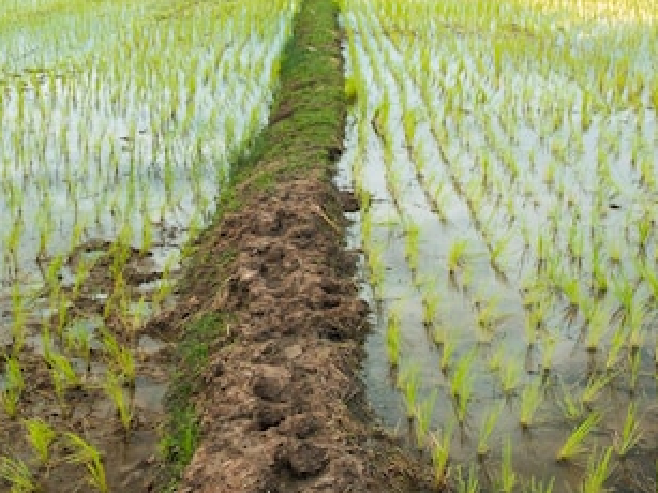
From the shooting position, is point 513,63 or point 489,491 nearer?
point 489,491

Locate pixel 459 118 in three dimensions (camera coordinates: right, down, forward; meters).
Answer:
(0.98, -0.96, 6.45)

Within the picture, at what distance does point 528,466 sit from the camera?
8.39ft

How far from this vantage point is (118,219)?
14.7ft

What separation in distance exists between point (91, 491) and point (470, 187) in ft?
10.3

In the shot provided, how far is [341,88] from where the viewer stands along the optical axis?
7247 mm

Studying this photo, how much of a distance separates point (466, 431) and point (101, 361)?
1.32 m

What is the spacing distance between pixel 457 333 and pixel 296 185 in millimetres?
1527

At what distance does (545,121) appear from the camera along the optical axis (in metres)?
6.39

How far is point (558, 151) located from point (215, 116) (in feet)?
8.35

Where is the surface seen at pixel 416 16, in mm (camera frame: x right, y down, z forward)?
(1291, -3395, 12477)

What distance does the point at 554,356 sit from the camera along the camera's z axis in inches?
125

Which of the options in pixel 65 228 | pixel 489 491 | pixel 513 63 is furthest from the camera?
pixel 513 63

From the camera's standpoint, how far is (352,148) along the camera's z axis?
18.9ft

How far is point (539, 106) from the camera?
683 centimetres

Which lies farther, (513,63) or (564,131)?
(513,63)

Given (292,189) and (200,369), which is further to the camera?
(292,189)

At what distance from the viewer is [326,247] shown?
155 inches

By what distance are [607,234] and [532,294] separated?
88 centimetres

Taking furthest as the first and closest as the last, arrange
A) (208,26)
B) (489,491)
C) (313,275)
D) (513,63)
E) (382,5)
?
1. (382,5)
2. (208,26)
3. (513,63)
4. (313,275)
5. (489,491)

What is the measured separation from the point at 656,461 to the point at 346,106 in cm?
471

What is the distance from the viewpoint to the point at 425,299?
3569mm

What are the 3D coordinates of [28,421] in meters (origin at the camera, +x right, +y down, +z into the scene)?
(-0.94, 0.54, 2.66)
